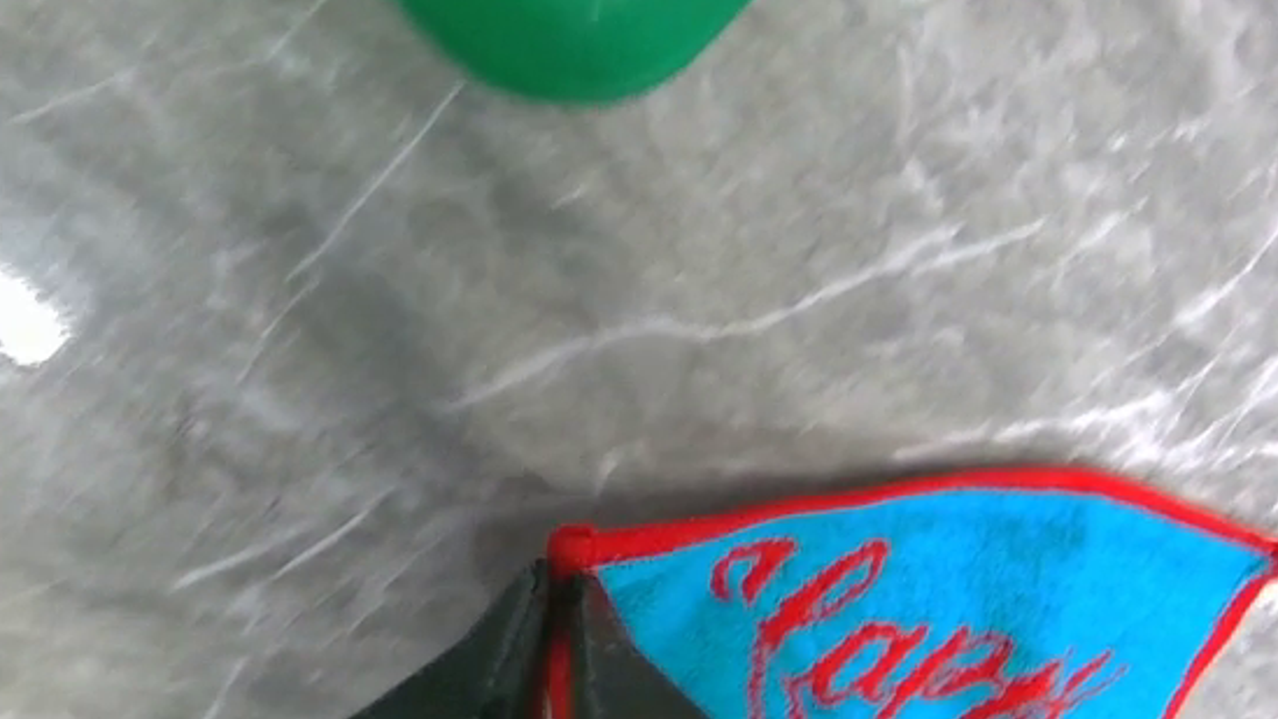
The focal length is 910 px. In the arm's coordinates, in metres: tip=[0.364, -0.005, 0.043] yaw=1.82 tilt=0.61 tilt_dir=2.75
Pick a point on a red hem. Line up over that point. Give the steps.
Red hem: at (580, 547)
Going straight down, the gripper lands at: (503, 515)
Error right in the picture: about 0.015 m
Error up in the picture: about -0.008 m
Picture right, in the arm's axes = (cos(yaw), sin(yaw)) = (cos(1.82), sin(1.82)) = (-0.247, 0.969)
Picture up, in the arm's axes = (-sin(yaw), cos(yaw)) = (-0.969, -0.247)
Move = error right * picture right + error up * picture up = 0.015 * (-0.247, 0.969) + (-0.008) * (-0.969, -0.247) = (0.004, 0.017) m
New position = tip + move = (0.364, -0.005) + (0.004, 0.017) = (0.368, 0.012) m
Length of the move = sqrt(0.004^2 + 0.017^2) = 0.017 m
Lined up already (within 0.02 m)? 0.017 < 0.02, so yes
